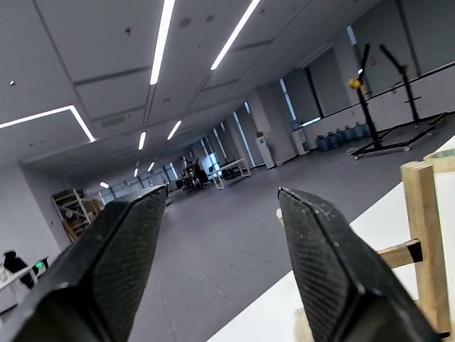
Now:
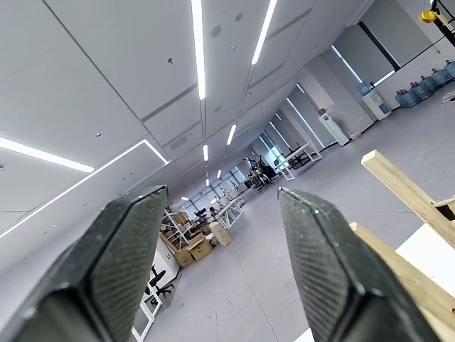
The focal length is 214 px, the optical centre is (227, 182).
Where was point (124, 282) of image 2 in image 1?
on the gripper
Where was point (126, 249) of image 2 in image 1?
on the gripper
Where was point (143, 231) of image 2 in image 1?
on the gripper
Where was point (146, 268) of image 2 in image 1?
on the gripper
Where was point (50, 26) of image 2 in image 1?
out of view
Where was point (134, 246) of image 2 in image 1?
on the gripper
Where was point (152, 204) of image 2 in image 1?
on the gripper
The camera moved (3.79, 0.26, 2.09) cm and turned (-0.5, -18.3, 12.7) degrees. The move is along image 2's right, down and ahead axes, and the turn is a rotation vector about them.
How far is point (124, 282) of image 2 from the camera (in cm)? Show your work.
In image 1: it moves with the camera, so can't triangulate
Depth ≈ 6.5 cm
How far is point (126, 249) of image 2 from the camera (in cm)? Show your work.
In image 1: it moves with the camera, so can't triangulate
Depth ≈ 6.6 cm
